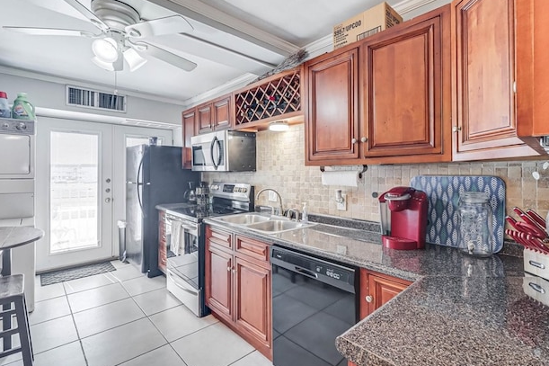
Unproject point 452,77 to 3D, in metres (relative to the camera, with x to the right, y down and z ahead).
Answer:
(0.87, -0.52, 1.40)

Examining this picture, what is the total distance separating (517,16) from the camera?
727mm

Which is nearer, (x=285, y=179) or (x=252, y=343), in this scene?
(x=252, y=343)

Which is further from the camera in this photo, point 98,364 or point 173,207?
point 173,207

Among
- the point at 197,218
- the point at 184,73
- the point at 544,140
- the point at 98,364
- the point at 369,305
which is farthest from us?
the point at 184,73

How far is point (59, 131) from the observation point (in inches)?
146

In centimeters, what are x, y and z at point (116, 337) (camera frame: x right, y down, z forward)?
(-131, 127, 230)

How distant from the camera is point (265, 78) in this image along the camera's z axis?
8.14 feet

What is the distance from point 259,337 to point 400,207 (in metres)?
1.40

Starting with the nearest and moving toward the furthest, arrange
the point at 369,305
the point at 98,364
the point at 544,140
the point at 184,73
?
the point at 544,140
the point at 369,305
the point at 98,364
the point at 184,73

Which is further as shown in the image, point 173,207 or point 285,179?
point 173,207

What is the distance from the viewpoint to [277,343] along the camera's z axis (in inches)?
75.2

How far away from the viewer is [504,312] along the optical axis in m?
0.87

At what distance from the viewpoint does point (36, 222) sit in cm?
358

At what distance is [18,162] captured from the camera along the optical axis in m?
2.85

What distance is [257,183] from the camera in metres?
3.16

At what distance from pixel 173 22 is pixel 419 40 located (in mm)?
1354

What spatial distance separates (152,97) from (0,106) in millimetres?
1741

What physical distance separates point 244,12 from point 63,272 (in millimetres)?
3988

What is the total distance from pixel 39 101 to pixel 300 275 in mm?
3572

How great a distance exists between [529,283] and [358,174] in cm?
111

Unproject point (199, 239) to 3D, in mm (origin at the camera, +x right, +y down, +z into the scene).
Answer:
(-709, 537, 2655)

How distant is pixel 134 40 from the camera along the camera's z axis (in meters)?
2.12
